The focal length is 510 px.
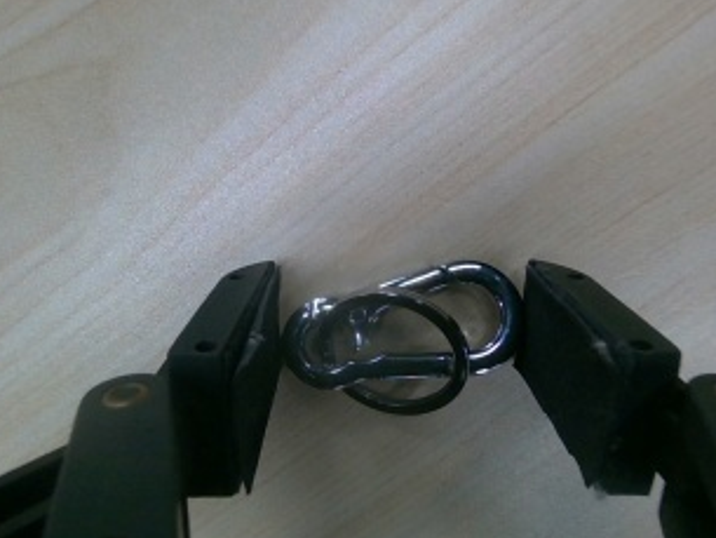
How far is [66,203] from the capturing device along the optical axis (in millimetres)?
106

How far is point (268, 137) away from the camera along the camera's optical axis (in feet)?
0.35

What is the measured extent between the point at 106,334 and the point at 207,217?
34 millimetres

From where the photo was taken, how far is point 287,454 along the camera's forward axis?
11.2 cm

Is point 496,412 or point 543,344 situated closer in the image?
point 543,344

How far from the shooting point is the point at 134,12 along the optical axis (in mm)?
103

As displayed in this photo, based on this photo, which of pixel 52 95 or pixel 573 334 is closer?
pixel 573 334

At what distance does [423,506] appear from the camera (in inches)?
4.51

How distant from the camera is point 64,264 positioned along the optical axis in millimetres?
107

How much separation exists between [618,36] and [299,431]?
0.355 feet

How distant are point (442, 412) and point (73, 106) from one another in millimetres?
102

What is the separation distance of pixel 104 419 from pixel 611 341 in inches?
2.62

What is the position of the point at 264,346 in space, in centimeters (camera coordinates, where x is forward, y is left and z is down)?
(8.0, 1.5, 1.2)

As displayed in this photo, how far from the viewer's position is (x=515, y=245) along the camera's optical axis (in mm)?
110

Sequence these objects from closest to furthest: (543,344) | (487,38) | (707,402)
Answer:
(707,402)
(543,344)
(487,38)

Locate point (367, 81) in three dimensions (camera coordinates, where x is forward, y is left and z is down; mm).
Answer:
(106, -2, -39)

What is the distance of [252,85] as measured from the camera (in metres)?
0.10

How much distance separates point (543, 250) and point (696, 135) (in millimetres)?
41

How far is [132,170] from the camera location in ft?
0.35

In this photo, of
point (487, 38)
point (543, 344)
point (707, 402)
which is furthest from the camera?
point (487, 38)

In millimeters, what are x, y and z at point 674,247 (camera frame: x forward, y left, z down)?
(111, -69, -5)

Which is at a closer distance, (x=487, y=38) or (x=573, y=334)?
(x=573, y=334)

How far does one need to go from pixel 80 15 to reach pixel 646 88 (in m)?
0.12
